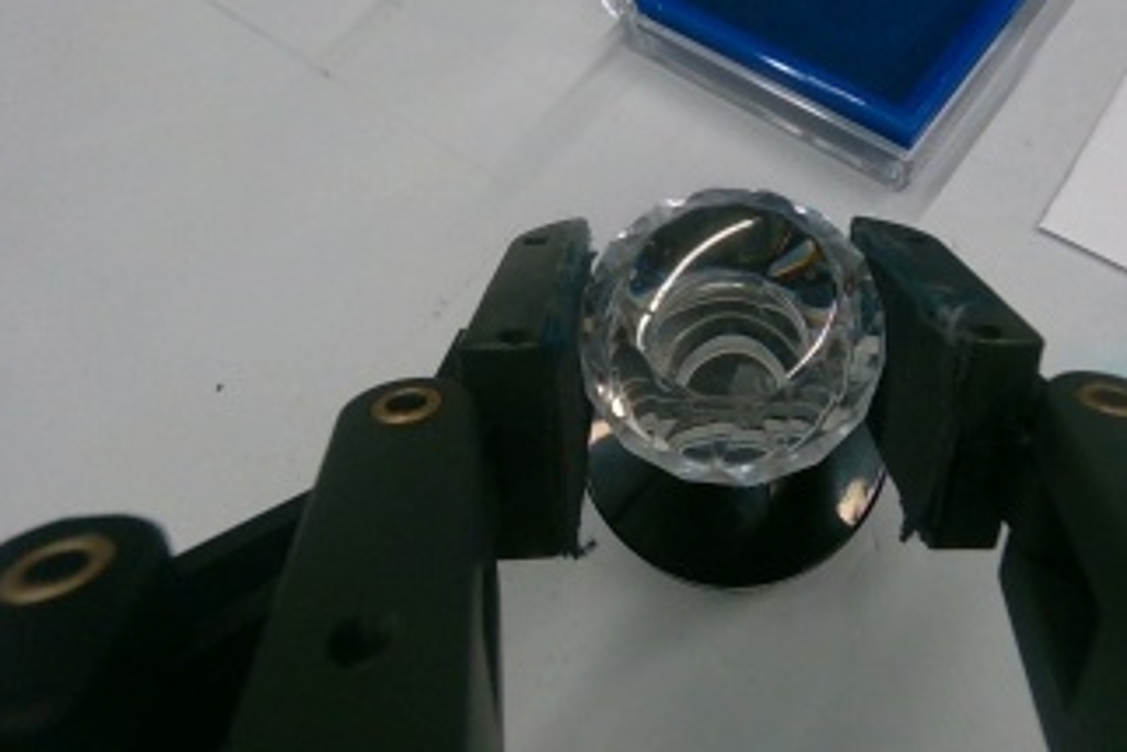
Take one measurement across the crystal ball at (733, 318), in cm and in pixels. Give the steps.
Real size ≈ 3.7 cm
Opposite edges: (733, 190), (733, 484)
Size in the image = 484 - 190 = 294 px
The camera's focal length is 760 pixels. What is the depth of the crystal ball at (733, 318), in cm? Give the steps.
Depth = focal length × real size / size in the image = 760 × 3.7 / 294 = 9.6 cm
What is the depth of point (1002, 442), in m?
0.08
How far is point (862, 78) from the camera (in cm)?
17.7
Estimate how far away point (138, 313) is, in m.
0.19
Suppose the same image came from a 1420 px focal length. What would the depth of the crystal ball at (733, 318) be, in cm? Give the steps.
Depth = focal length × real size / size in the image = 1420 × 3.7 / 294 = 17.9 cm
